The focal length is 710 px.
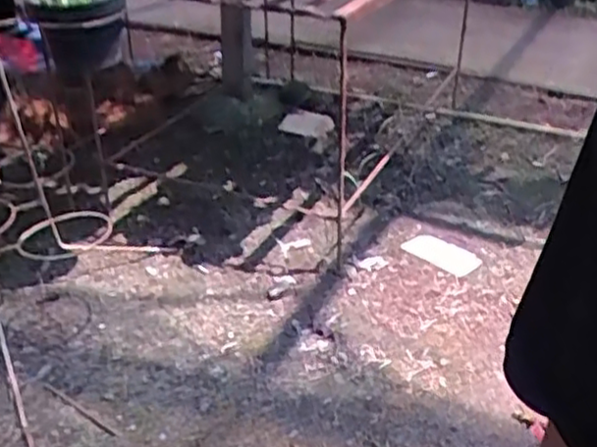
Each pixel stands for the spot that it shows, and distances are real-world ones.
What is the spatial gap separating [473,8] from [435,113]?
0.837m

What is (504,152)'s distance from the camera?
6.152ft

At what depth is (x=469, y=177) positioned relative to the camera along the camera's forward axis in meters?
1.702

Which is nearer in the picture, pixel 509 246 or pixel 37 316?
pixel 37 316

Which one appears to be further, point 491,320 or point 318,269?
point 318,269

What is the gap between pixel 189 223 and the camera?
147.6 cm

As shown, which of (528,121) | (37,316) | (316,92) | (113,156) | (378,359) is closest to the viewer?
(378,359)

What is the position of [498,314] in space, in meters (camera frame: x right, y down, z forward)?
(0.344, 0.157, 1.216)

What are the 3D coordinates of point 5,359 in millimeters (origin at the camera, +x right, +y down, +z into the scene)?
(-449, 209, 1106)

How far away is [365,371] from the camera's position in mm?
1079

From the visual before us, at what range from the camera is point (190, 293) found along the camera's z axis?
128.0cm

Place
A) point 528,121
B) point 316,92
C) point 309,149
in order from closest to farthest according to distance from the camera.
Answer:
point 309,149
point 528,121
point 316,92

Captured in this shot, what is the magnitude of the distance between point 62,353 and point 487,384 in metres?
0.661

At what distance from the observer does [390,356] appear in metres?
1.110

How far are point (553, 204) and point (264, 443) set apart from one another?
0.937 meters

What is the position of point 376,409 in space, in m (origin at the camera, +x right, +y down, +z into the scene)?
(0.109, 0.261, 0.994)

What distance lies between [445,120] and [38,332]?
4.266ft

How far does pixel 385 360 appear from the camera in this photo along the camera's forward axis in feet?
3.618

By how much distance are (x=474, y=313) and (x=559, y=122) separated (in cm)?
109.8

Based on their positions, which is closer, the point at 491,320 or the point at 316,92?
the point at 491,320

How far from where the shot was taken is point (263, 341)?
1150mm

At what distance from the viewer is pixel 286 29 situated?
2.408 m

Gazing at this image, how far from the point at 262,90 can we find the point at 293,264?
3.830ft
